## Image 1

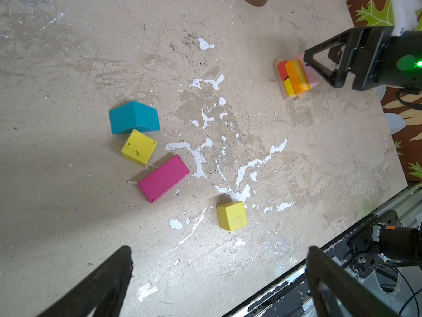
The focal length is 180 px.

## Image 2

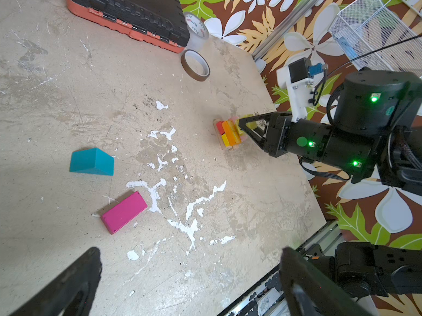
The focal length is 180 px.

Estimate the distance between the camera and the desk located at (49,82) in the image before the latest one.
about 8.4 inches
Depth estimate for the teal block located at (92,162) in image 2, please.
about 9.3 inches
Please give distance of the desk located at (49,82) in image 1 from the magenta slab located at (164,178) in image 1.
about 6.5 inches
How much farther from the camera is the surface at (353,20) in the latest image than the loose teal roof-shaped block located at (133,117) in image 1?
16.1 inches
